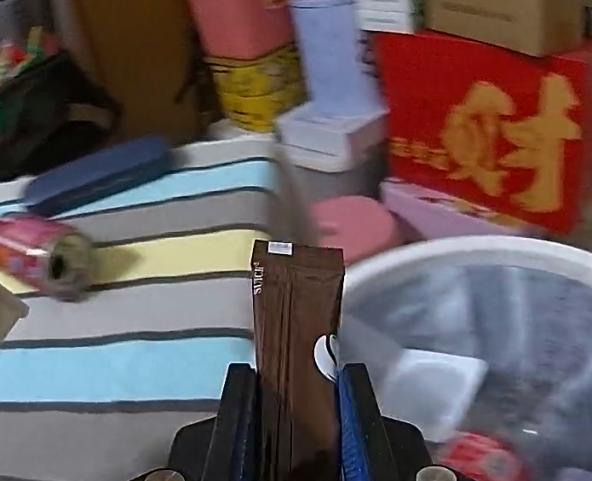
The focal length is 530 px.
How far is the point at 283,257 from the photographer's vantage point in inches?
5.30

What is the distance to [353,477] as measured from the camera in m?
0.082

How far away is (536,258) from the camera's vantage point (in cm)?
27.9

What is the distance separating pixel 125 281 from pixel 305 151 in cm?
71.6

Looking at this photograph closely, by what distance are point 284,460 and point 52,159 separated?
885 millimetres

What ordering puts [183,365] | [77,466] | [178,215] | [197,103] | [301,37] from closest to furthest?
[77,466] → [183,365] → [178,215] → [301,37] → [197,103]

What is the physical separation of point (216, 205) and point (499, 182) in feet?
2.008

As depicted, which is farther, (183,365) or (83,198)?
(83,198)

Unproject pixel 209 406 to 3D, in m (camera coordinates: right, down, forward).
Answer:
(-0.041, 0.078, 0.236)

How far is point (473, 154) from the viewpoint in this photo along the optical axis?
853mm

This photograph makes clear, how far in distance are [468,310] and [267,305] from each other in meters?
0.215

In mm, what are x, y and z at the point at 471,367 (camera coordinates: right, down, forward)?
(101, 73, 284)

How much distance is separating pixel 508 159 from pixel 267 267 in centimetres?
77.2

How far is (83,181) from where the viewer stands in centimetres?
42.4

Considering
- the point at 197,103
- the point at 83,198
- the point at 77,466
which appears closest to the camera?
the point at 77,466

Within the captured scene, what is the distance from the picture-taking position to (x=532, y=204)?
811mm

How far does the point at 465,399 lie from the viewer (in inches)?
10.54

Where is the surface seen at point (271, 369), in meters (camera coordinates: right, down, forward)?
(-0.005, 0.028, 0.112)

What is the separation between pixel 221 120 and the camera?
1.198m

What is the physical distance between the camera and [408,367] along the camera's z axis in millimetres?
311

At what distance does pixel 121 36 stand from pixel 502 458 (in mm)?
1049

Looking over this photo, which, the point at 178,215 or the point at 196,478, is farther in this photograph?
the point at 178,215

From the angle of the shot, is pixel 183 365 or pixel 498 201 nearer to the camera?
pixel 183 365
